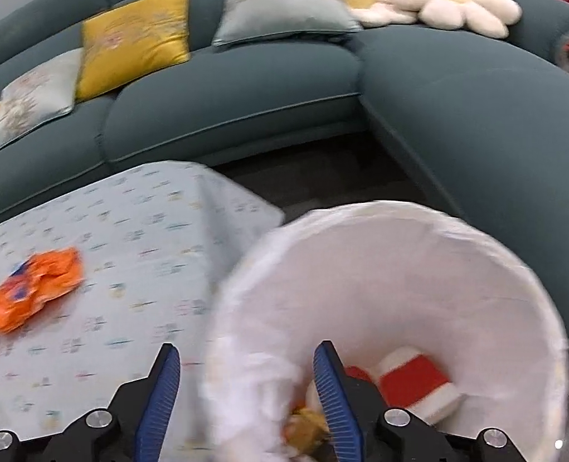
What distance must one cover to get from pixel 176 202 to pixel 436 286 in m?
0.29

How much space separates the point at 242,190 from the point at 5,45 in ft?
4.82

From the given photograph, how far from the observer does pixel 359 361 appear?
374mm

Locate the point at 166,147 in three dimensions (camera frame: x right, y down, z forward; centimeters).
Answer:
(-29.1, -21.5, 81.7)

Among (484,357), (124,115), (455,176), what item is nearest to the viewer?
(484,357)

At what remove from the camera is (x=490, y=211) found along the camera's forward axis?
444mm

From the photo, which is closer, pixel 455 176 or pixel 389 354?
pixel 389 354

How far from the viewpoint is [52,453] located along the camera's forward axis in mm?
55

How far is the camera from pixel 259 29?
0.90 meters

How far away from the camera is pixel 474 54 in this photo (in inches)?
28.16

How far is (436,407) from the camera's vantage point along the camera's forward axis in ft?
0.95

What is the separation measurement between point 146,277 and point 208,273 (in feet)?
0.20

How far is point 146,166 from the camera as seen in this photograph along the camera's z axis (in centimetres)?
45.6

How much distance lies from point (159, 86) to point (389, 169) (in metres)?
0.74

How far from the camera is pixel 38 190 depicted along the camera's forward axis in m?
0.77

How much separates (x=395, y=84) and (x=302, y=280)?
59.0 centimetres

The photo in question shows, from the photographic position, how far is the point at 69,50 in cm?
102.8

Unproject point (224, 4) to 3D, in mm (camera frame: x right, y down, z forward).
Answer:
(-196, -857, 1083)

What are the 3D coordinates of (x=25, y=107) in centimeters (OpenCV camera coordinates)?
(-82.3, -43.5, 84.7)

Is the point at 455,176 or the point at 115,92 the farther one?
the point at 115,92

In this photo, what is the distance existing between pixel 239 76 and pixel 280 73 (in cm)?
10.3

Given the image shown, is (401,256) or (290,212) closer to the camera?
(401,256)

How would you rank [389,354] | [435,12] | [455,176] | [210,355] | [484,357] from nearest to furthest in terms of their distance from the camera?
[210,355] < [484,357] < [389,354] < [455,176] < [435,12]
